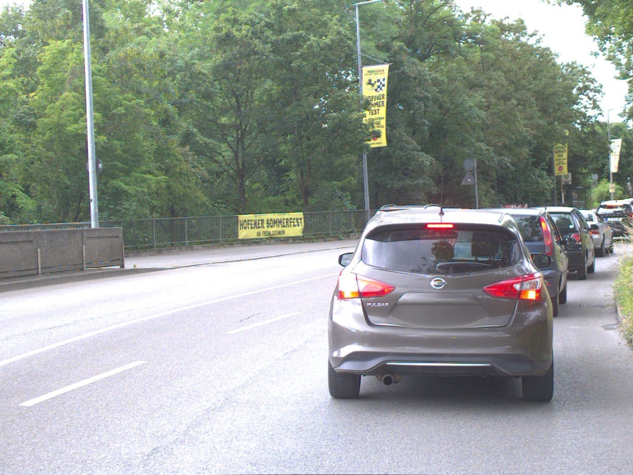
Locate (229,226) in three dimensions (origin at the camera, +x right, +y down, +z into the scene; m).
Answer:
(-3.40, -0.43, 53.08)

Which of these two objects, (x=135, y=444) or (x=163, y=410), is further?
(x=163, y=410)

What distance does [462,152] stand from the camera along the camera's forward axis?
70.5 m

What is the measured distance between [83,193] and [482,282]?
35360 mm

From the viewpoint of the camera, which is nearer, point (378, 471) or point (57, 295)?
point (378, 471)

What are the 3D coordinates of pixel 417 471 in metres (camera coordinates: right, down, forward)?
(0.59, 1.36, 7.97)

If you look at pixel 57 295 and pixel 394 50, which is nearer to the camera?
pixel 57 295

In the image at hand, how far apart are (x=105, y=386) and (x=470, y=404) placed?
10.5 feet

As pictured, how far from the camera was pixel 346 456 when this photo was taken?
8.50 metres

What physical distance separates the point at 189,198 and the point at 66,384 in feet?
128

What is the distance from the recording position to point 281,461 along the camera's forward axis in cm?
835

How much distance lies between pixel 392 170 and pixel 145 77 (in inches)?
830

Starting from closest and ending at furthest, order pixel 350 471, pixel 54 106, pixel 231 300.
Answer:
pixel 350 471, pixel 231 300, pixel 54 106

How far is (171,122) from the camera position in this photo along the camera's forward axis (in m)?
53.9

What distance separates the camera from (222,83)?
53584 millimetres

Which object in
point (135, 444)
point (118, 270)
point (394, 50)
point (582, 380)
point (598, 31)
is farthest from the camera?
point (394, 50)

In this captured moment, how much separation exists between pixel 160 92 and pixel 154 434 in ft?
126

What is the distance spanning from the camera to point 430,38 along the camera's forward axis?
7726cm

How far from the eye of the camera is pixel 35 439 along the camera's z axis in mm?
9086

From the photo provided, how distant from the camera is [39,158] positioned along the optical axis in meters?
42.4

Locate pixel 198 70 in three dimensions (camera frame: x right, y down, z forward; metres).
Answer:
(-4.72, -6.59, 53.89)

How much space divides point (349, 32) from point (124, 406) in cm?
4649

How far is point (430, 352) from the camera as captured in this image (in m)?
10.0
